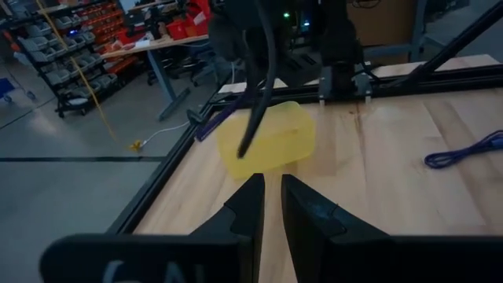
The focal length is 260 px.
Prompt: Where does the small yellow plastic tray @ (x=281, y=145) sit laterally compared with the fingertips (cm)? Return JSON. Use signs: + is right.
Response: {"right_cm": 4.2}

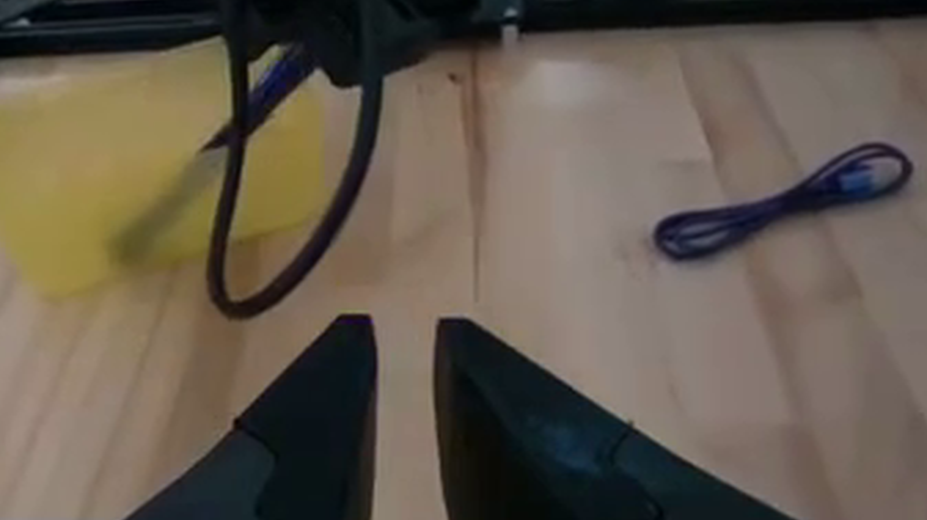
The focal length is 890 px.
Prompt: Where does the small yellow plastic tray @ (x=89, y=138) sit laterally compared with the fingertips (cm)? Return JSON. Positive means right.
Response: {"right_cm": -14.6}

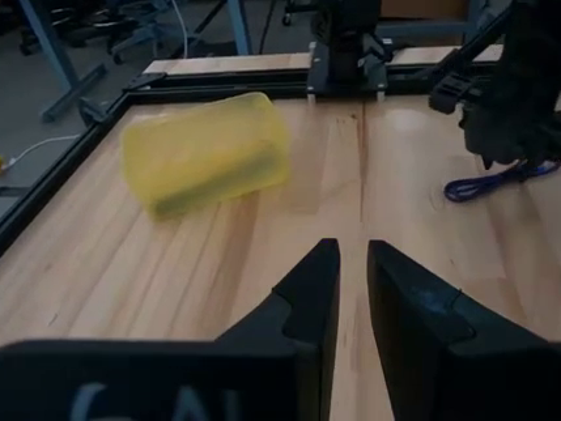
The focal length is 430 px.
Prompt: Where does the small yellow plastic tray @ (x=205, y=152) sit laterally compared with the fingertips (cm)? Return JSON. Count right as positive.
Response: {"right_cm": -14.8}

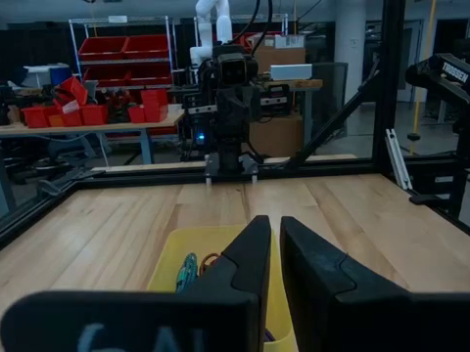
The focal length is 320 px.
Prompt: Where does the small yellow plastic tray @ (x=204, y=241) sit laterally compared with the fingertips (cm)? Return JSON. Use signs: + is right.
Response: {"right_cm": -7.2}

